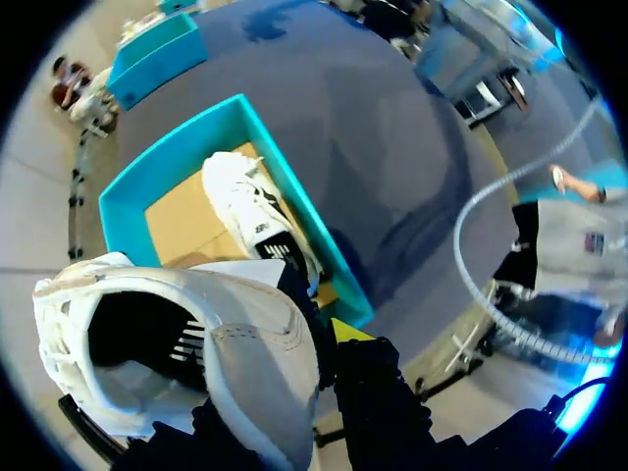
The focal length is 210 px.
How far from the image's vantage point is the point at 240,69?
1.318 ft

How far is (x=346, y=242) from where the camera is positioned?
15.18 inches

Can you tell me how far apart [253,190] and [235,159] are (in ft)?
0.240

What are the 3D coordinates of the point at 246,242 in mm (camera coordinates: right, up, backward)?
(-81, -3, -249)

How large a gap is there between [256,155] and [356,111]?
260 mm

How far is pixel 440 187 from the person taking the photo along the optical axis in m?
0.424

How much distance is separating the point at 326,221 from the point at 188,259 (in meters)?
0.273

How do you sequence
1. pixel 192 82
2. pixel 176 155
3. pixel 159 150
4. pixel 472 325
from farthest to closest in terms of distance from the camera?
pixel 472 325 → pixel 192 82 → pixel 176 155 → pixel 159 150

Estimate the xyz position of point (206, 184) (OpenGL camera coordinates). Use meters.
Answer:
(-0.176, 0.092, -0.305)

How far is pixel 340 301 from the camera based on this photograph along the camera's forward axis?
1.140 ft

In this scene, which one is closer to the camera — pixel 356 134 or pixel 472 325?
pixel 356 134

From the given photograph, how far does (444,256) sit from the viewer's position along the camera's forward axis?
40.9cm

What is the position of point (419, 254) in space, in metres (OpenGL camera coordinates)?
(0.228, -0.030, -0.401)

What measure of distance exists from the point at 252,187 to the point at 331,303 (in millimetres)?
240

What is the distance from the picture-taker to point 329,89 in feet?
1.371

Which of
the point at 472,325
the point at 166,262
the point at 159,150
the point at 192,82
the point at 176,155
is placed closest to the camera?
the point at 159,150

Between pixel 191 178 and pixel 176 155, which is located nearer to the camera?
pixel 176 155

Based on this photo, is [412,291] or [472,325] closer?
[412,291]

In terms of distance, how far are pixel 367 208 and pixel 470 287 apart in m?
0.353

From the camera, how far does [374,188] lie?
1.319 feet

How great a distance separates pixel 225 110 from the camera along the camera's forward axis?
0.255 meters

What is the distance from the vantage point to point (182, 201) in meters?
0.352

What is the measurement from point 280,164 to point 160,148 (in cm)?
20.2
